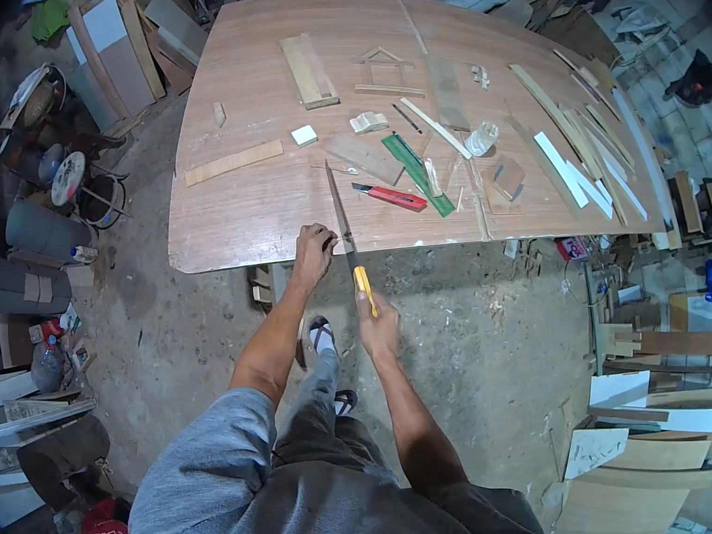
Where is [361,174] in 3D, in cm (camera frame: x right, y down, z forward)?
(1.3, -22.1, 65.9)

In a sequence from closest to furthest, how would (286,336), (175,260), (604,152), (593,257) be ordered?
(286,336), (175,260), (604,152), (593,257)

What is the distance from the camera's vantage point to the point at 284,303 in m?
0.480

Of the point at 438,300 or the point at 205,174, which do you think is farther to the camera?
the point at 438,300

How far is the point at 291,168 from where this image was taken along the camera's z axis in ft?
2.141

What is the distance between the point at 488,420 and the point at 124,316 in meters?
2.149

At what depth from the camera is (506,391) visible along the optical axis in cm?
139.8

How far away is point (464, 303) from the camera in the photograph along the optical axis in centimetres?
143.5

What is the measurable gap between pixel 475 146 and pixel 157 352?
5.464 ft

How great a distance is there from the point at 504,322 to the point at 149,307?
1947 mm

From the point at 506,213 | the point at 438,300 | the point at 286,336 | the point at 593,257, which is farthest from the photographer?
the point at 593,257

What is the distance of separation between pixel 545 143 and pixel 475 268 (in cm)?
87.0

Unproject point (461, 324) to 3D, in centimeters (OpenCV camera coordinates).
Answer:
(55.0, 29.8, 140.7)

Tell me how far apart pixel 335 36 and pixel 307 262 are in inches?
31.33

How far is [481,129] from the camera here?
2.045ft

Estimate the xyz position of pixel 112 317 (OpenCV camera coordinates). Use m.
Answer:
(-1.377, 0.265, 1.156)

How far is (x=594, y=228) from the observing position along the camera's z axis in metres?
0.747

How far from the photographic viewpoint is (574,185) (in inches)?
28.71

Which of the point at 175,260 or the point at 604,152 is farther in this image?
the point at 604,152

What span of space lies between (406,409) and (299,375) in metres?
0.964

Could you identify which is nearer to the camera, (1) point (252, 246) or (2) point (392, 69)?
(1) point (252, 246)

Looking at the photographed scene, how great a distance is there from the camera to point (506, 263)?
4.900ft

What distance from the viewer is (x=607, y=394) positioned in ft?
4.791
